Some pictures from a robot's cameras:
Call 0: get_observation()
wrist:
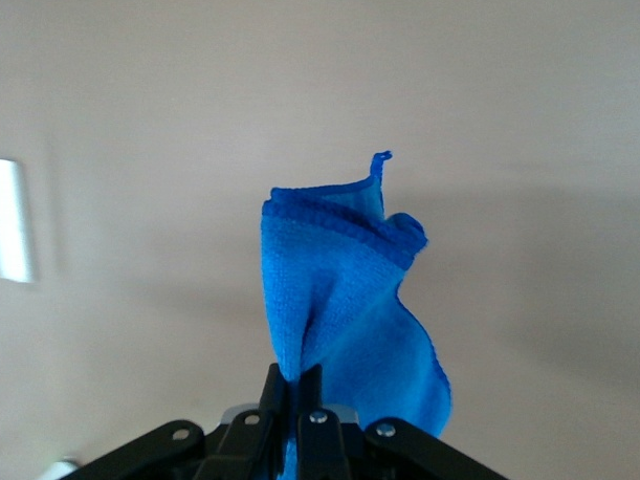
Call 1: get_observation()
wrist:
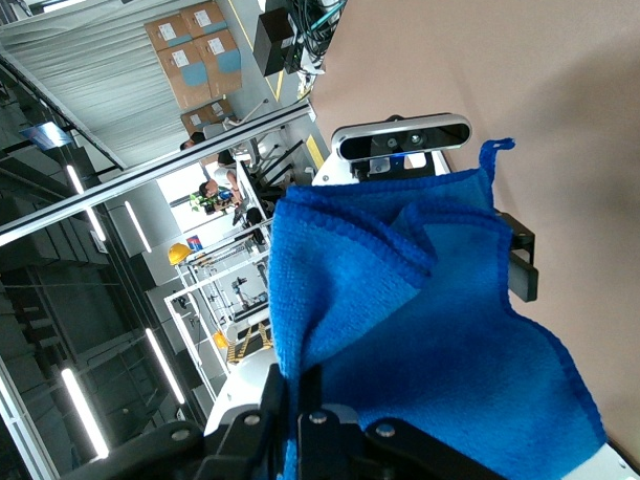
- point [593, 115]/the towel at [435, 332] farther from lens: point [593, 115]
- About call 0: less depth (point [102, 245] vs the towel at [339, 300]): the towel at [339, 300]
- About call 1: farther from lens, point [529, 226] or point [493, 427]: point [529, 226]
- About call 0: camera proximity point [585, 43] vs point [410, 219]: point [410, 219]
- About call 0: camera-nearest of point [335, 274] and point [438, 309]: point [335, 274]
